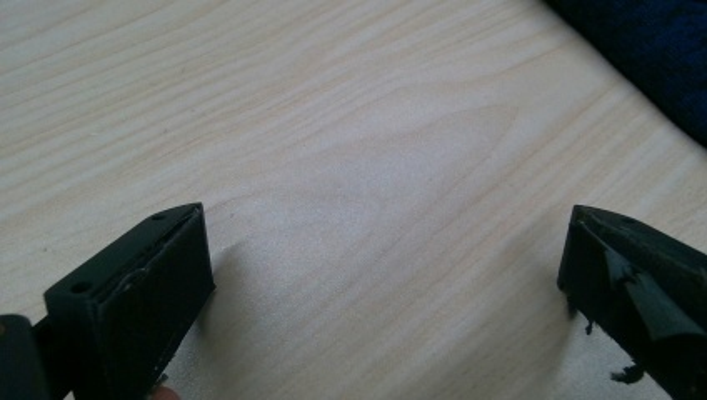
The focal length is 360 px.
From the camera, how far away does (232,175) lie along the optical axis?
115 millimetres

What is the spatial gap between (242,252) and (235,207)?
15 millimetres

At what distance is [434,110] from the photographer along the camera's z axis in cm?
12.5

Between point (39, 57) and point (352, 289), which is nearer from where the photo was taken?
point (352, 289)

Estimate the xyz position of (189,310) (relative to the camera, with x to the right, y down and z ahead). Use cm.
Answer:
(-3.6, 2.4, 7.9)

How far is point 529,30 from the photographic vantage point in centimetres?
14.1

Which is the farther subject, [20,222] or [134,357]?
[20,222]

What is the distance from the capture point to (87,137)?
12.2 cm

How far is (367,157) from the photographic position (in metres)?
0.12

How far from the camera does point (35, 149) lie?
4.71 inches

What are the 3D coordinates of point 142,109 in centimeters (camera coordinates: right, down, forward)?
(-7.4, -3.2, 12.6)

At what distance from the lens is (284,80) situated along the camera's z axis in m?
0.13

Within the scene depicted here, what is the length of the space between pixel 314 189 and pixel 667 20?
5.01 inches

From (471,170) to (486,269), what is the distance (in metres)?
0.03

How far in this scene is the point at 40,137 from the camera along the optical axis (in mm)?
122

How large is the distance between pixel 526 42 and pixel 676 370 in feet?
0.39

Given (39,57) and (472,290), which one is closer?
(472,290)

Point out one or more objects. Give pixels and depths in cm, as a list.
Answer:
- garment [642, 50]: 12.2 cm
